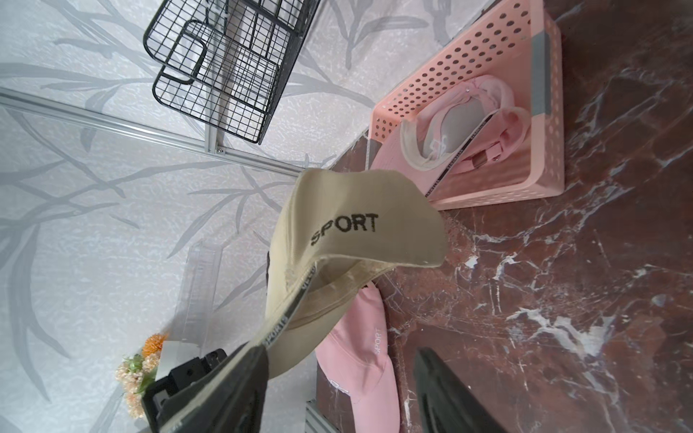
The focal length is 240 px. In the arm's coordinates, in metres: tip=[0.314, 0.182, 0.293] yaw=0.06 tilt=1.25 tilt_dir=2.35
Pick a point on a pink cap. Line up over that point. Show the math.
Pink cap: pixel (354, 361)
Spot straight below the gripper: (627, 332)
Offset right in the picture ~ -0.332 m
Offset up in the picture ~ -0.069 m
Picture right, in the arm's axes = (cos(yaw), sin(yaw)) = (cos(0.06), sin(0.06)) = (0.998, 0.060)
Picture up, in the arm's axes = (-sin(yaw), cos(yaw)) = (-0.060, 0.998)
Move = offset right * picture right + offset up * picture up = -0.332 * (0.998, 0.060) + (-0.069) * (-0.060, 0.998) = (-0.327, -0.089) m
Target = tip + move = (0.314, 0.182) + (-0.327, -0.089) = (-0.013, 0.093) m
Distance to move = sqrt((-0.327)**2 + (-0.089)**2) = 0.339 m
Lined up before the move (within 0.02 m)? 0.339 >= 0.02, so no
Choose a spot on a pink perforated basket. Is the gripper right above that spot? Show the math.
Pink perforated basket: pixel (509, 46)
Spot straight below the gripper: (627, 332)
Offset right in the picture ~ -0.015 m
Offset up in the picture ~ 0.327 m
Picture right, in the arm's axes = (cos(yaw), sin(yaw)) = (cos(0.06), sin(0.06)) = (0.998, 0.060)
Picture up, in the arm's axes = (-sin(yaw), cos(yaw)) = (-0.060, 0.998)
Move = offset right * picture right + offset up * picture up = -0.015 * (0.998, 0.060) + 0.327 * (-0.060, 0.998) = (-0.035, 0.325) m
Target = tip + move = (0.314, 0.182) + (-0.035, 0.325) = (0.279, 0.507) m
Distance to move = sqrt((-0.035)**2 + 0.325**2) = 0.327 m
Lined up (within 0.02 m)? 0.327 >= 0.02, so no
